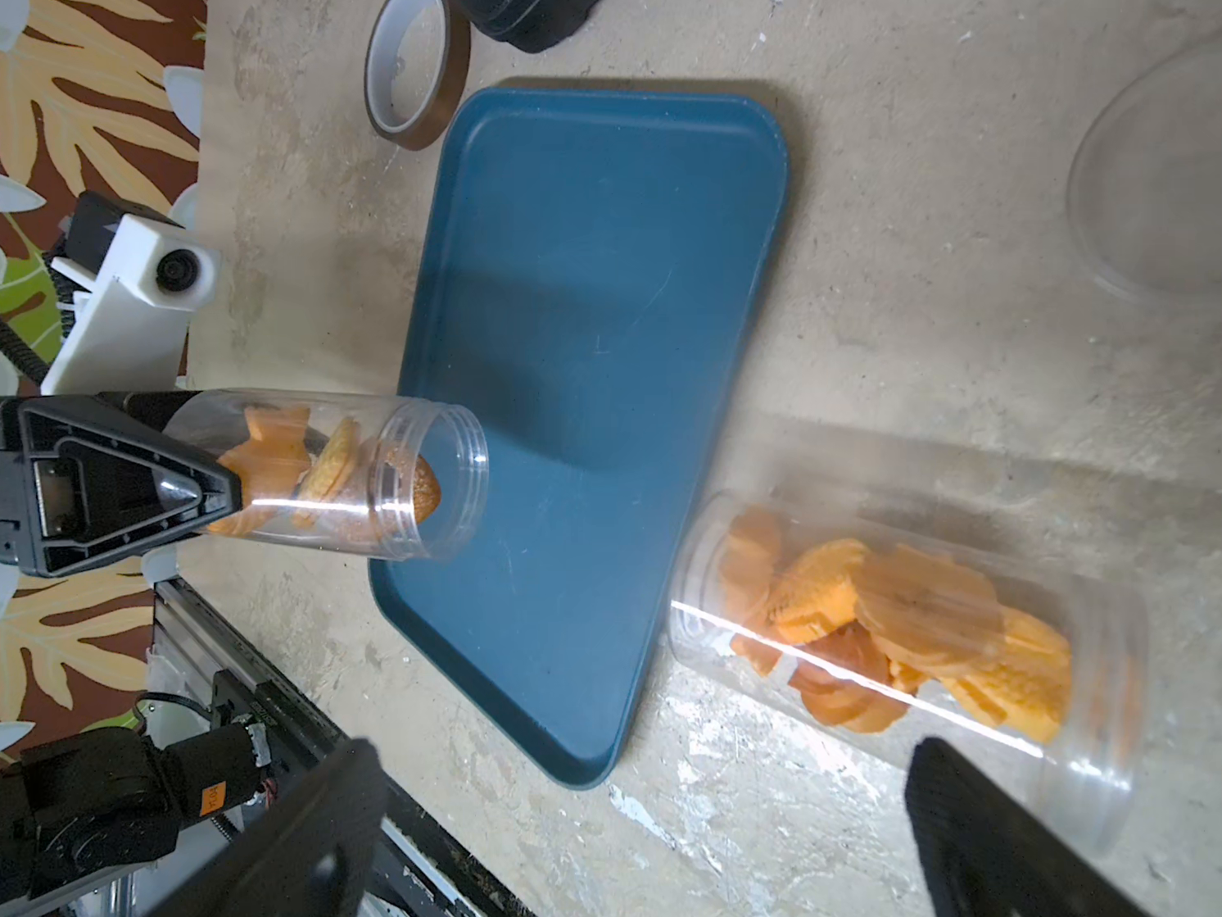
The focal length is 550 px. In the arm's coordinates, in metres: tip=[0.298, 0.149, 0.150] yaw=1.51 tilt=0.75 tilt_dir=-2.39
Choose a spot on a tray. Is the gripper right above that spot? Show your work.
Tray: at (608, 202)
Going straight down, the gripper lands at: (821, 634)
Error right in the picture ~ -0.111 m
Error up in the picture ~ 0.172 m
Picture right, in the arm's axes = (cos(yaw), sin(yaw)) = (cos(1.51), sin(1.51)) = (0.061, 0.998)
Picture up, in the arm's axes = (-sin(yaw), cos(yaw)) = (-0.998, 0.061)
Move = error right * picture right + error up * picture up = -0.111 * (0.061, 0.998) + 0.172 * (-0.998, 0.061) = (-0.178, -0.100) m
Goal = tip + move = (0.298, 0.149) + (-0.178, -0.100) = (0.120, 0.049) m
Length of the move = sqrt((-0.178)**2 + (-0.100)**2) = 0.204 m
Lined up (within 0.02 m)? 0.204 >= 0.02, so no
